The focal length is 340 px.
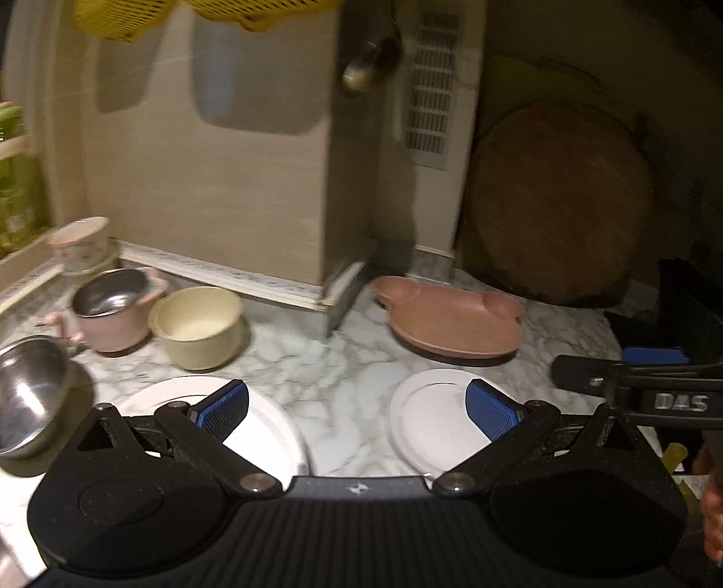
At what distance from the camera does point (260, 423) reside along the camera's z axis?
11.46 inches

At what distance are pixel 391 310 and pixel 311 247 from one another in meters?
0.15

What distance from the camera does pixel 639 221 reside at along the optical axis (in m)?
0.45

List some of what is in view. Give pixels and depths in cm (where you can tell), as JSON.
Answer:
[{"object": "cream bowl", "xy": [198, 326], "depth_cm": 42.4}, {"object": "yellow mesh basket", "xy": [135, 17]}, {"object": "steel bowl", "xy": [32, 388]}, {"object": "floral cup", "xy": [81, 244], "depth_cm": 38.0}, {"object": "pink steel-lined cup", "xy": [118, 308]}, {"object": "pink bear-shaped plate", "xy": [452, 316], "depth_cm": 50.9}]

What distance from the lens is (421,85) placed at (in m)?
0.46

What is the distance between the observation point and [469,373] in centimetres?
40.6

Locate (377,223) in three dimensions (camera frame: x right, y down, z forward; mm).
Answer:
(37, -140, 604)

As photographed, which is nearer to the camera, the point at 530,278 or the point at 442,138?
the point at 442,138

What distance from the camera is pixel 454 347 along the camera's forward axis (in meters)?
0.45

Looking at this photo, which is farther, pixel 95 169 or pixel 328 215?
pixel 95 169

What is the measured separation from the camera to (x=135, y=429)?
0.08 metres

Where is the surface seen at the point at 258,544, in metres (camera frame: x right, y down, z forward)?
(-0.016, 0.039, 0.042)

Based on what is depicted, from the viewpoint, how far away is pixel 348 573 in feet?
0.12

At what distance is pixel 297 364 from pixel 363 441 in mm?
132

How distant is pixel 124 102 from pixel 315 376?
0.49 metres

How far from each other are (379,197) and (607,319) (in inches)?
20.76

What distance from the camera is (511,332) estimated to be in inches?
17.93
